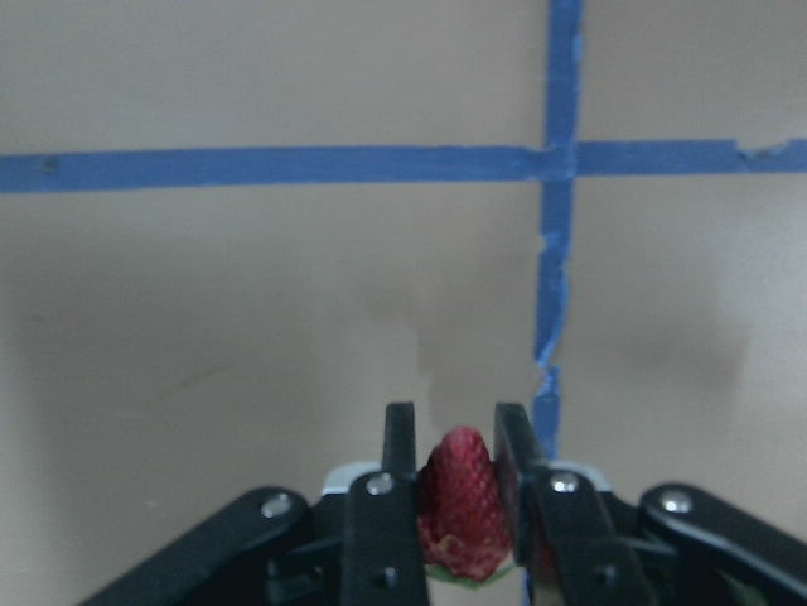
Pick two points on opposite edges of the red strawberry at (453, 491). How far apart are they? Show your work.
Real size ≈ 3.2 cm
Endpoints: (442, 441), (474, 580)
Size in pixels = √((474 − 442)² + (580 − 441)²) = 143 px
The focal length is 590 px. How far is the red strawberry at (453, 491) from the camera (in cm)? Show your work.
Distance = focal length × real size ÷ size in pixels = 590 × 3.2 ÷ 143 = 13.2 cm
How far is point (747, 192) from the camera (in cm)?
17.7
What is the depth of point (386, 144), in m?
0.16
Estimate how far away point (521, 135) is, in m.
0.17
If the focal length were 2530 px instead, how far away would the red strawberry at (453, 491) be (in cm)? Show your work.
Distance = focal length × real size ÷ size in pixels = 2530 × 3.2 ÷ 143 = 56.6 cm
